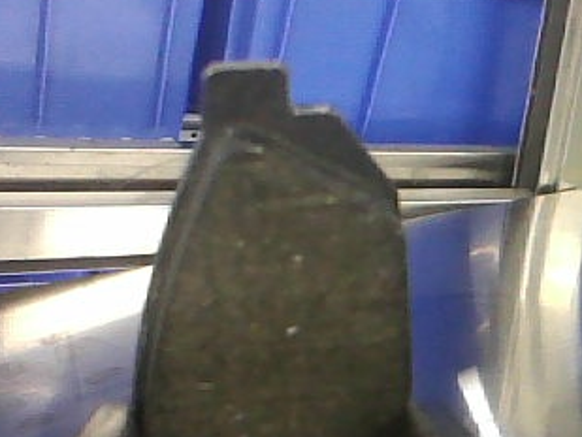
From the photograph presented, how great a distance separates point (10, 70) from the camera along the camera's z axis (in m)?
0.723

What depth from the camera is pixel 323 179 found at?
10.9cm

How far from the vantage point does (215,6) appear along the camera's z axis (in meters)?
0.783

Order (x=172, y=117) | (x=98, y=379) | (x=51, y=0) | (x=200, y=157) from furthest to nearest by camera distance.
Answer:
(x=172, y=117) → (x=51, y=0) → (x=98, y=379) → (x=200, y=157)

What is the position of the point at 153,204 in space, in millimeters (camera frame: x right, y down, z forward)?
(-100, -10, 675)

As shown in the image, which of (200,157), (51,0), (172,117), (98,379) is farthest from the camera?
(172,117)

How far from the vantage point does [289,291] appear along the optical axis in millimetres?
111

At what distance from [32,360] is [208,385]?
1.557 ft

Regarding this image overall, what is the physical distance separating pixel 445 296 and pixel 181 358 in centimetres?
56.5

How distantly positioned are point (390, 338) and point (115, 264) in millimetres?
591

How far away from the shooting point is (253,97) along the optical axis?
0.362 feet

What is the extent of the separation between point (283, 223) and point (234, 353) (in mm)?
17

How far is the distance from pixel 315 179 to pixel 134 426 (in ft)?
0.119

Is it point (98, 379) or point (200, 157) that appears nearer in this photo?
point (200, 157)

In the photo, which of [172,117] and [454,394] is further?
[172,117]

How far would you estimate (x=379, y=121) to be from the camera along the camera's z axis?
849 millimetres

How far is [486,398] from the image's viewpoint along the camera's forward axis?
1.813 feet

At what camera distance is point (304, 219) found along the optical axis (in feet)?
0.359

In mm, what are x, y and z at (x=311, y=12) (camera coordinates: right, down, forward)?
(17, -170, 772)

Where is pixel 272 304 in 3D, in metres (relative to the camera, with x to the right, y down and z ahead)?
(-0.002, 0.010, 0.111)

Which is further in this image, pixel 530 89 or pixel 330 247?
pixel 530 89

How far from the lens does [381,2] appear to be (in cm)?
79.5
